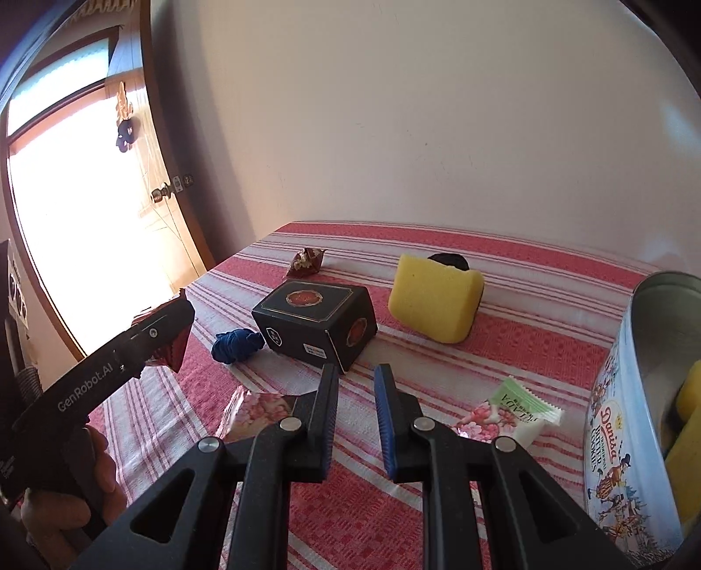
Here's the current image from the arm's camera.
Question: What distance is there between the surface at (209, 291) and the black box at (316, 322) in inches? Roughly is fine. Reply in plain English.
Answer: About 13 inches apart.

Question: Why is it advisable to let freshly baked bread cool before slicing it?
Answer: Cooling allows the crumb to set, so that the bread slices cleanly and does not become gummy.

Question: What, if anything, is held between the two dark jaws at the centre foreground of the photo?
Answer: Nothing; the jaws are empty.

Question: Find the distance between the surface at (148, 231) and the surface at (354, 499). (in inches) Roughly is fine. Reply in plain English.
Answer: Straight line: 56 inches.

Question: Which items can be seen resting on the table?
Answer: Black box, yellow sponge, floral packets, dark blue bundle, small reddish-brown wrapper, decorated tin

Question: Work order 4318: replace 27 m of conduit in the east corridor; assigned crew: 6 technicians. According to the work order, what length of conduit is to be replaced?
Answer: The work order specifies that 27 m of conduit is to be replaced.

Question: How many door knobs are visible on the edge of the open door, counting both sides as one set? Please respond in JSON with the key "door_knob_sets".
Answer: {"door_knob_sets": 1}

